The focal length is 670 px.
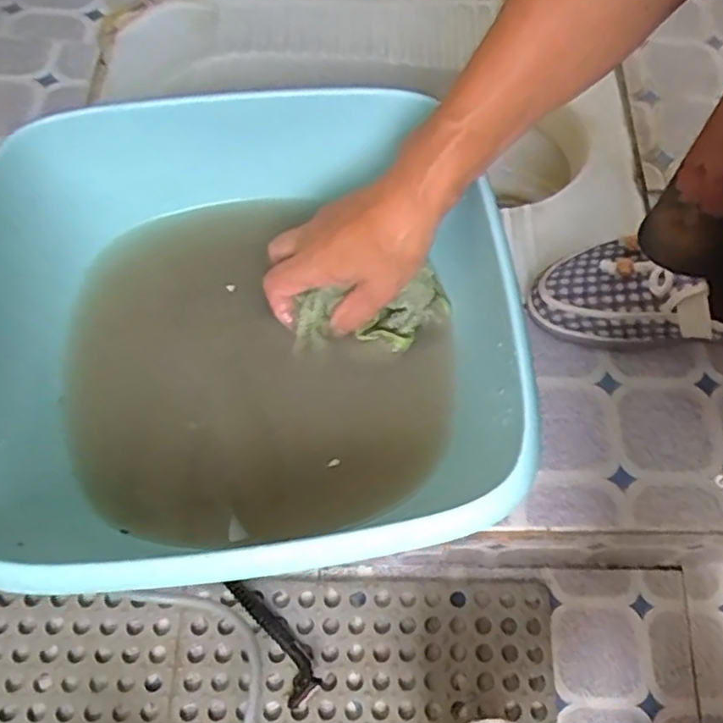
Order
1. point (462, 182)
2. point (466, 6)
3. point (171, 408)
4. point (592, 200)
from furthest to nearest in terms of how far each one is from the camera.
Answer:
point (466, 6) > point (592, 200) > point (171, 408) > point (462, 182)

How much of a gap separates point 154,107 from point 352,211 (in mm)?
163

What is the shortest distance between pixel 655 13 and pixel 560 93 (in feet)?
0.204

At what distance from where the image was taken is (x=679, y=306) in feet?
1.507

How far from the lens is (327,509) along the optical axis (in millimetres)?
444

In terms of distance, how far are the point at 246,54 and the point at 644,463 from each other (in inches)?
21.18

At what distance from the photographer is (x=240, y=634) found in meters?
0.511

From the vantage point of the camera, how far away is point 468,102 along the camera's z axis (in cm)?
39.0

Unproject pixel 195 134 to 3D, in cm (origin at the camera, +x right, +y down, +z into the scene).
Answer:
(-11.6, -16.0, 50.8)

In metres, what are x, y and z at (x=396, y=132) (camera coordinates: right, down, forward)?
(0.028, -0.167, 0.509)

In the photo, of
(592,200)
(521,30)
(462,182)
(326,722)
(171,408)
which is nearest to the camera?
(521,30)

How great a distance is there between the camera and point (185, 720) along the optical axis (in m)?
0.484

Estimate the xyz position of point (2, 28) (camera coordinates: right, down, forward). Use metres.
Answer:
(-0.345, -0.321, 0.723)

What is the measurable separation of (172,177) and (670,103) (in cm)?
46.0

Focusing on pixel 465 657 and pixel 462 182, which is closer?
pixel 462 182

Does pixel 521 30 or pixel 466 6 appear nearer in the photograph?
pixel 521 30

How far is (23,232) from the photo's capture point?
0.491m

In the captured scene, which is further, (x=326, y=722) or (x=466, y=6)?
(x=466, y=6)

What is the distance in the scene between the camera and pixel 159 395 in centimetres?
54.7

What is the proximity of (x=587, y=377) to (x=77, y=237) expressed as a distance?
15.41 inches

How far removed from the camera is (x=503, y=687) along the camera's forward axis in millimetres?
484

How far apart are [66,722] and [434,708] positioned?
26.8 cm

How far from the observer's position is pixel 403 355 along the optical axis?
18.78 inches
